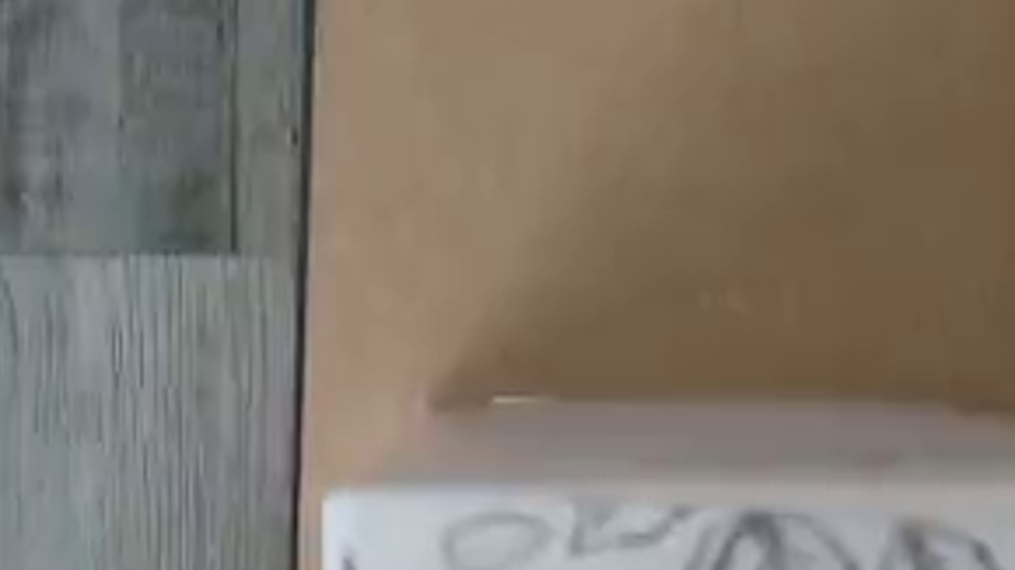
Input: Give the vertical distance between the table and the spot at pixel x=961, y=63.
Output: 0 millimeters.
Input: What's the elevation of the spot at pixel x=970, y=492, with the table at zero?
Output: 182 millimeters.
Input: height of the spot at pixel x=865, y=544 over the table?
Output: 184 millimeters.
